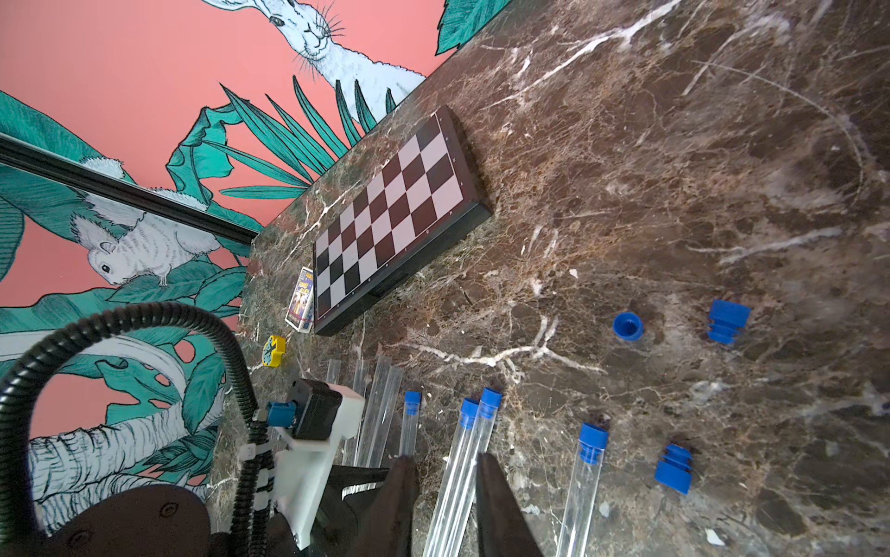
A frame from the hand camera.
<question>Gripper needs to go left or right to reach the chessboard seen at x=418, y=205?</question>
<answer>left</answer>
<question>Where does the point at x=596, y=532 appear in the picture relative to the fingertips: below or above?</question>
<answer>Below</answer>
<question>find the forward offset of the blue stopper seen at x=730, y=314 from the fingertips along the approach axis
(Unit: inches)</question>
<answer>3.2</answer>
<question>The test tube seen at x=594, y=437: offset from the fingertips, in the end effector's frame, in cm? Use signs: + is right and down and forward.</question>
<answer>(9.6, 7.8, 7.3)</answer>
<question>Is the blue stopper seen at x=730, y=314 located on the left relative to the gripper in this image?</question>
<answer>No</answer>
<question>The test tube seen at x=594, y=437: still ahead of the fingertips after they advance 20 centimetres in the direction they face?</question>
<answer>No</answer>
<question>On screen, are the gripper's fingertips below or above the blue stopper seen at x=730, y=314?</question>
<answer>Below</answer>
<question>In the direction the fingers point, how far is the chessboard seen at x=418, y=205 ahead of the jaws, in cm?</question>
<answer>27.7</answer>
